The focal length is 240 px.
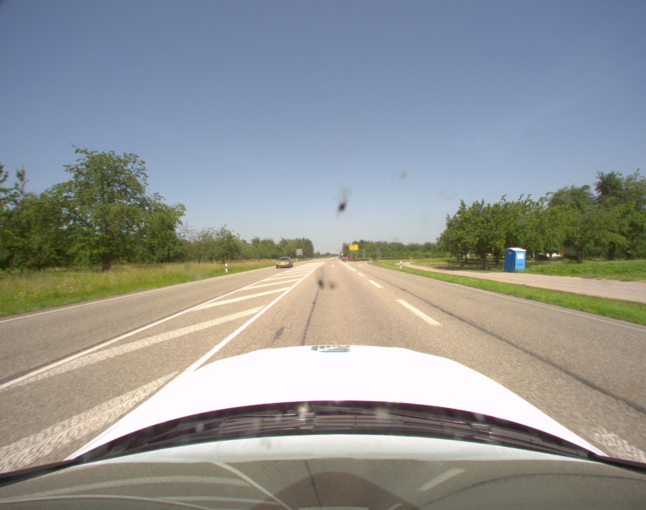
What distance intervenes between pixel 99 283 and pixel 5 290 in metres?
2.97

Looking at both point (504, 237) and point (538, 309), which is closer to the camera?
point (538, 309)

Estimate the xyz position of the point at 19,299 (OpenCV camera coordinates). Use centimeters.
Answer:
(-1124, 165, 882)

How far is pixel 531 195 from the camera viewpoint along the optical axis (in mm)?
28057

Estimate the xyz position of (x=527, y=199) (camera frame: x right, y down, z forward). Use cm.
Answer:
(2275, -611, 2754)

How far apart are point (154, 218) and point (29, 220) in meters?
7.29

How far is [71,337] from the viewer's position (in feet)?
15.7

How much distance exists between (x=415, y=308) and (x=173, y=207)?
25.9m

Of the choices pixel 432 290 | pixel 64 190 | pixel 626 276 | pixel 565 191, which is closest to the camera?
pixel 432 290

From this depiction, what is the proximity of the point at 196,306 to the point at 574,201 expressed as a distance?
55.7 meters

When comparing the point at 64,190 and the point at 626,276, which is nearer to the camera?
the point at 626,276

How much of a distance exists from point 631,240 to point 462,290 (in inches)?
1652

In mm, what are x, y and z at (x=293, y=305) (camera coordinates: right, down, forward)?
(-1032, 1569, 7445)

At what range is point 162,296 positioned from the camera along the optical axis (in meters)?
9.67

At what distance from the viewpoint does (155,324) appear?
5.50 metres

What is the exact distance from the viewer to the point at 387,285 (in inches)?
467

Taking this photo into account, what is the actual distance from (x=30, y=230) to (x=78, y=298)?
17.7 m

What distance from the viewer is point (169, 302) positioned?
8.33m

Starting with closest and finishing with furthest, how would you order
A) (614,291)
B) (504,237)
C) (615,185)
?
(614,291)
(504,237)
(615,185)

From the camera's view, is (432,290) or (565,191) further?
(565,191)

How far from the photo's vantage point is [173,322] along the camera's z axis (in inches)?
222

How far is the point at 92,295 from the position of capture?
9.50 m

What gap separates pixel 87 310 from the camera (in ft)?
23.5
